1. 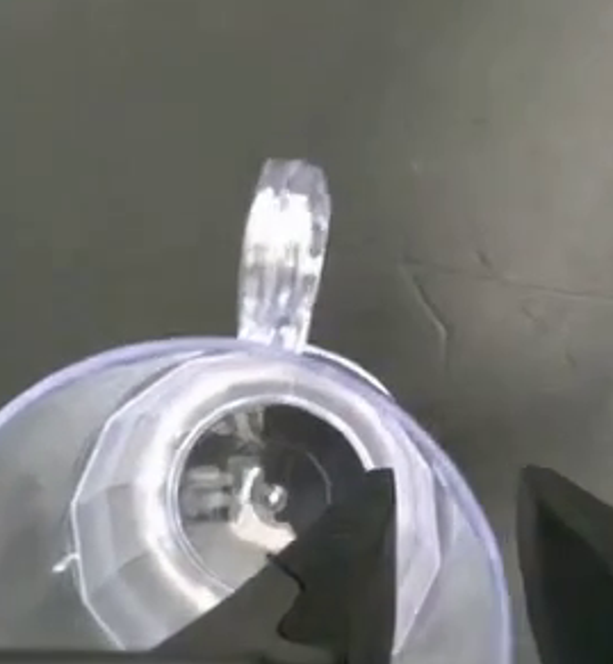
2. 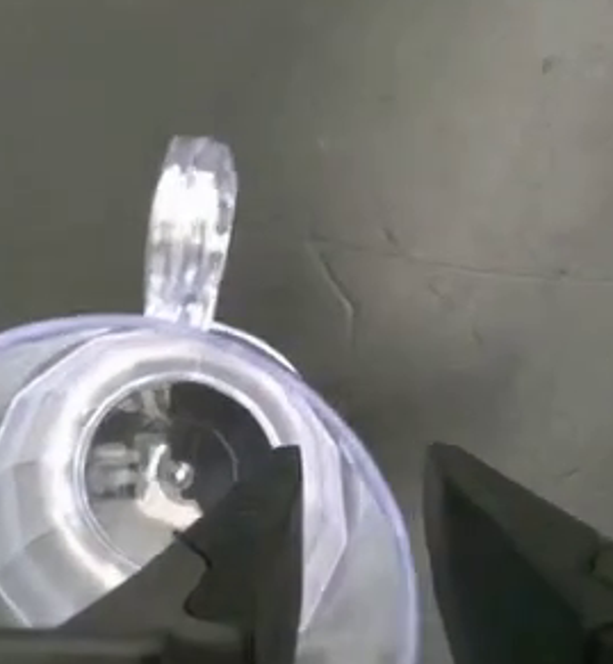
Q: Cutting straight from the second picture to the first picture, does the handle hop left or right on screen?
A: right
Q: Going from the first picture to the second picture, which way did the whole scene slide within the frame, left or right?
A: left
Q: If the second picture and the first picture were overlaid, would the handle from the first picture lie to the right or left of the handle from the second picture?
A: right
